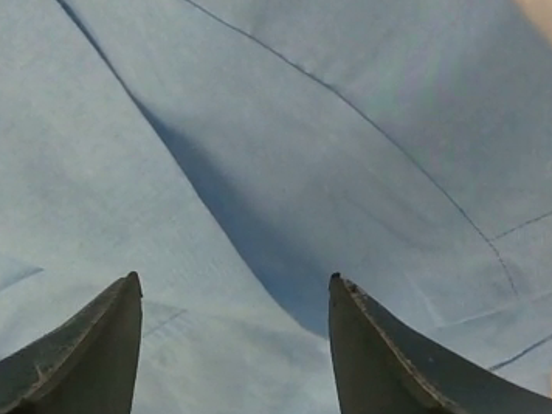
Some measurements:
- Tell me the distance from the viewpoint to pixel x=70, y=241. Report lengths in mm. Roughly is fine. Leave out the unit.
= 260
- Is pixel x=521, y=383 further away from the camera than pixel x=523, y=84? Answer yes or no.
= yes
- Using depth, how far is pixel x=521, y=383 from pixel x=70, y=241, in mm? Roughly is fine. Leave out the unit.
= 202
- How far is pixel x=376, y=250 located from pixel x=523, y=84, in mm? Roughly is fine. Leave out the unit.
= 80
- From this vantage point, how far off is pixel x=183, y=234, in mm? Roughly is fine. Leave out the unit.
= 251
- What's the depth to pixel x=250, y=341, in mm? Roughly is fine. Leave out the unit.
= 271
